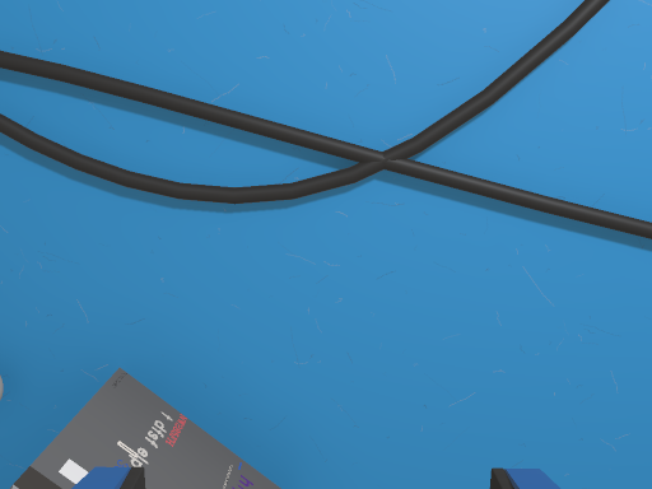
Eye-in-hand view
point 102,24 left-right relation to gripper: left
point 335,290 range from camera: 21.9 centimeters
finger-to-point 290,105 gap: 13.9 centimeters
